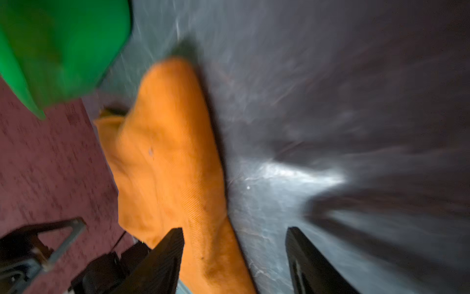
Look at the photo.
Input: Operator check: the green basket @ (62, 39) left or right of TCP? Use a full sentence.
Output: In this image, the green basket @ (62, 39) sits on the gripper's left.
Input: How far is the green basket @ (62, 39) in front of your fingers, counting only the gripper's forward direction (cm)? Roughly is fine. Use a full sentence.
Output: To be level with the green basket @ (62, 39), the gripper must still advance 10 cm.
Input: Is the arm lined up on the cloth @ (159, 146), give or take 4.4 cm? (Y/N)
Output: N
Input: The cloth @ (159, 146): still ahead of the fingertips after they advance 4.4 cm in the direction they face? (Y/N)
Output: Y
